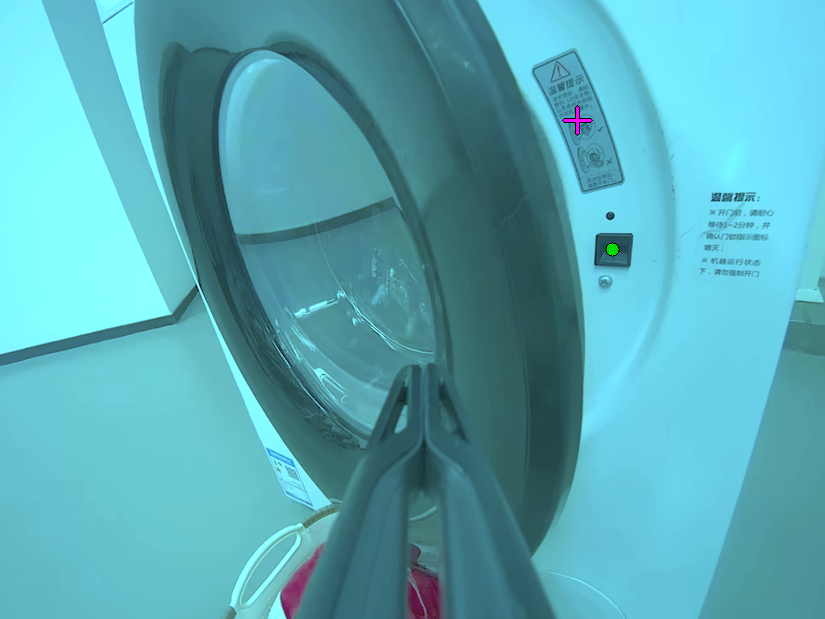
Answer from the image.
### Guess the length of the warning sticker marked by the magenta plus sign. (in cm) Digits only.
7.9

